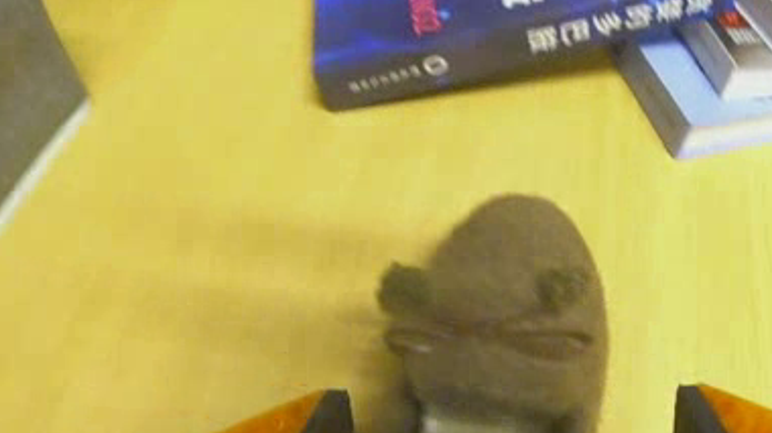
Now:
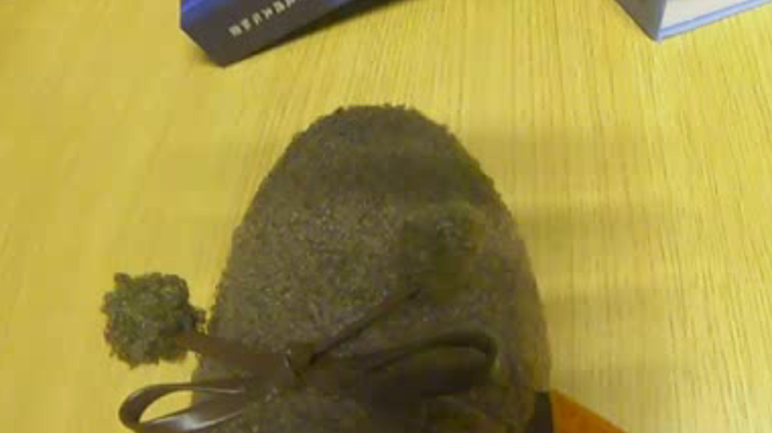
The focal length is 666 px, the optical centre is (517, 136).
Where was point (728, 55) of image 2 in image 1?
[728, 182]
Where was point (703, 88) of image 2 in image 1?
[706, 206]
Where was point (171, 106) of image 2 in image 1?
[283, 135]
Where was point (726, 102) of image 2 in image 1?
[717, 214]
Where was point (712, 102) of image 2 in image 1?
[706, 213]
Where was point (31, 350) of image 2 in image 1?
[129, 311]
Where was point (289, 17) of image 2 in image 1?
[399, 86]
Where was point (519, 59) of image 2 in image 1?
[568, 155]
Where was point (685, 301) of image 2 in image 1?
[659, 353]
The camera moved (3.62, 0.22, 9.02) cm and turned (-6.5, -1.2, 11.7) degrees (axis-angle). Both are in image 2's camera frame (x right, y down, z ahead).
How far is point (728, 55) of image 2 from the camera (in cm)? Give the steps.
Match in image 1: (728, 182)
Lens distortion: too large to triangulate
Depth ≈ 31.2 cm
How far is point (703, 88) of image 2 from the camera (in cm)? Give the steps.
Match in image 1: (706, 206)
Lens distortion: too large to triangulate
Depth ≈ 29.9 cm
